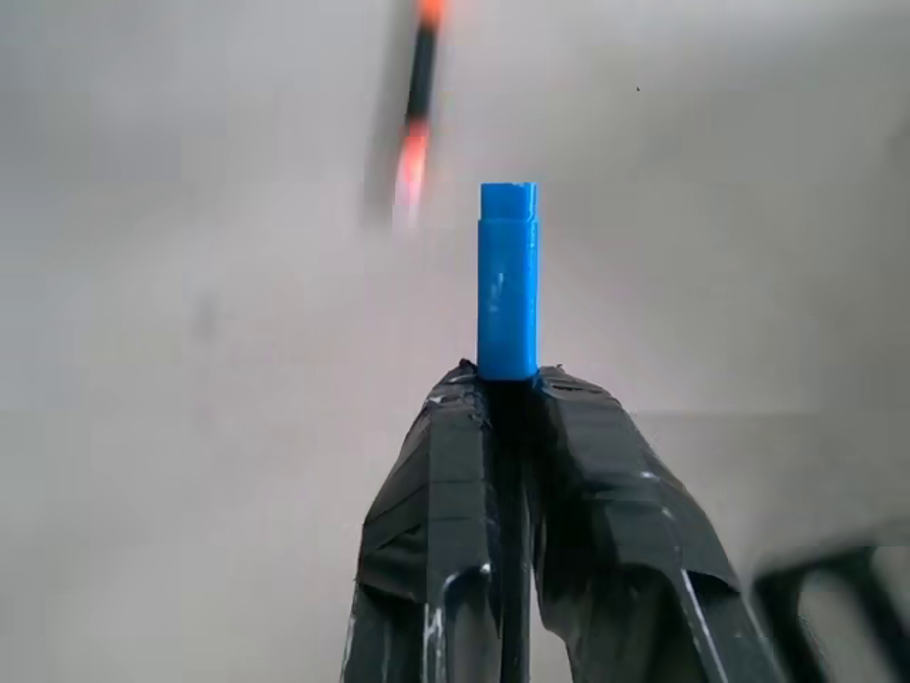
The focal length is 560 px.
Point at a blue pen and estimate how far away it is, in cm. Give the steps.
Position in the image: (508, 276)
Edge pixels: (508, 182), (508, 380)
Span in pixels = 380 - 182 = 198 px
Real span: about 3.2 cm
Depth = focal length * real span / span in pixels = 560 * 3.2 / 198 = 9.1 cm
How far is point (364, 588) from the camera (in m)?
0.059
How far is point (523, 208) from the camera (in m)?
0.091
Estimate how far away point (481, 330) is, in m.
0.093
